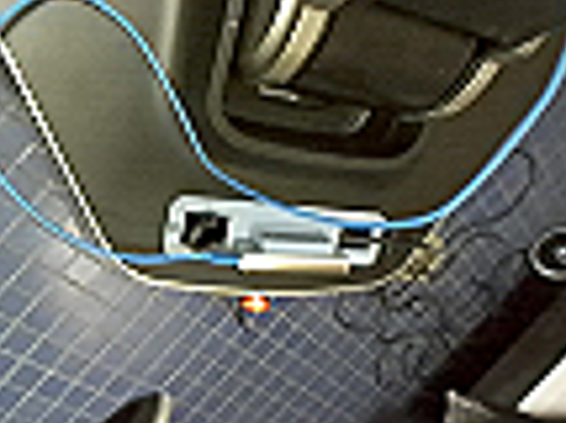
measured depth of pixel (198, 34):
33.9 centimetres
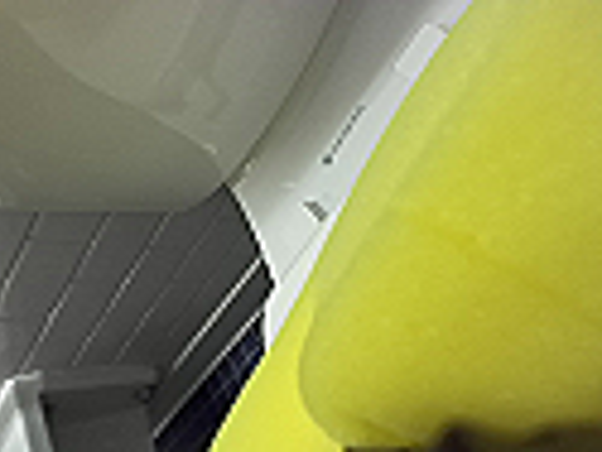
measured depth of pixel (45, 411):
77.1 centimetres
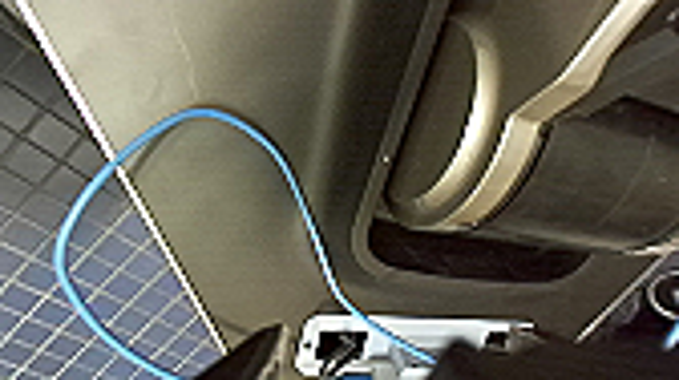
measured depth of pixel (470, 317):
31.2 centimetres
